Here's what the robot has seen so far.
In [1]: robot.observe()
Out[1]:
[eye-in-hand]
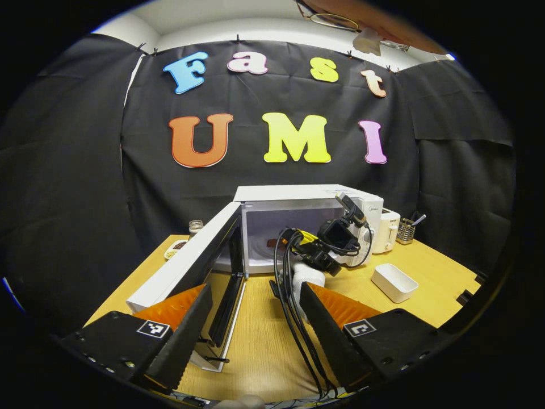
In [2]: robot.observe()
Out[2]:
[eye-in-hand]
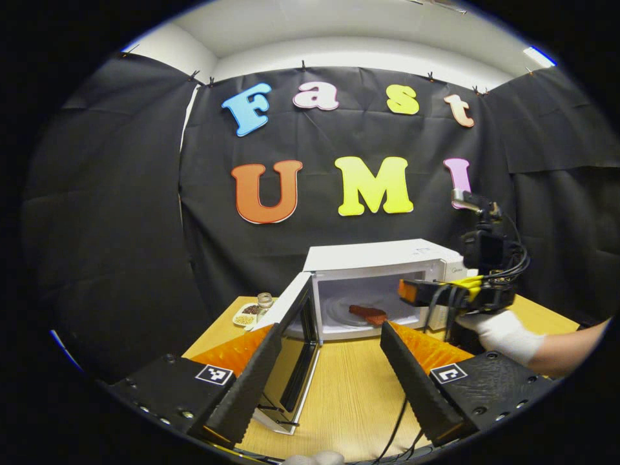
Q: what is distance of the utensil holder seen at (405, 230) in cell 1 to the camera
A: The depth is 588 mm.
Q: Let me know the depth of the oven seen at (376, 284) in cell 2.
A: Close to 618 mm.
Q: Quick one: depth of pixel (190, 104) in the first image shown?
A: Its depth is about 703 mm.
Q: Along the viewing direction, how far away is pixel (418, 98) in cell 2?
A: Estimated at 803 mm.
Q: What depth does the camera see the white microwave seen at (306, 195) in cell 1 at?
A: I'd estimate 450 mm.
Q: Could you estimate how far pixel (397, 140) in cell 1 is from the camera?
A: About 900 mm.
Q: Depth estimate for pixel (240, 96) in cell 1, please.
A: Around 757 mm.
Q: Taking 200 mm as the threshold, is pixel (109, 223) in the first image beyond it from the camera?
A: Yep.
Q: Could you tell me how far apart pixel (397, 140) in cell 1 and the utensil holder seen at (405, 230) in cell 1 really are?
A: Roughly 721 mm.
